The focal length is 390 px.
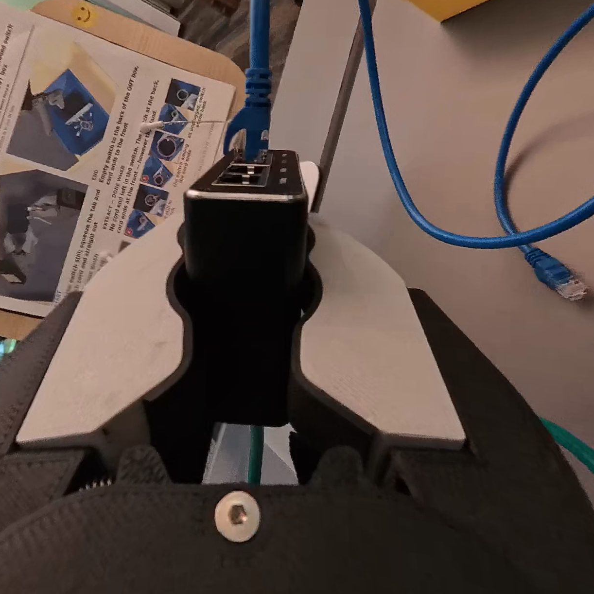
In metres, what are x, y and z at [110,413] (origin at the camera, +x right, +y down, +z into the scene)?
(-0.032, 0.019, 0.066)

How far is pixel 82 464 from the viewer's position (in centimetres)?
6.1

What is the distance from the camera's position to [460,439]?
0.070 metres

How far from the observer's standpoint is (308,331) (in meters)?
0.084

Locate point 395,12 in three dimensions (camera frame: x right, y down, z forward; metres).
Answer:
(0.112, -0.329, 0.427)

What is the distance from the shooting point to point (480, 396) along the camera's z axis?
76mm

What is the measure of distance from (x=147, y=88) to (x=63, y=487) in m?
0.404

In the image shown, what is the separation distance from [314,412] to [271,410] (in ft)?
0.113

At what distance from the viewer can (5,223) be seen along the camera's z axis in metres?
0.337

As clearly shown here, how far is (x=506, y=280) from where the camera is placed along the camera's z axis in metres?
0.305

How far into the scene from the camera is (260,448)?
14.8cm

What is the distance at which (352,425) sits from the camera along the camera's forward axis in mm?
70

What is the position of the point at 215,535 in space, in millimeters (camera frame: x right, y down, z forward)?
(-11, 29, 52)

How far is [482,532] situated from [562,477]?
0.055 ft

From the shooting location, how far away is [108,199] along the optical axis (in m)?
0.364

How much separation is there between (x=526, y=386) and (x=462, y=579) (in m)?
0.270
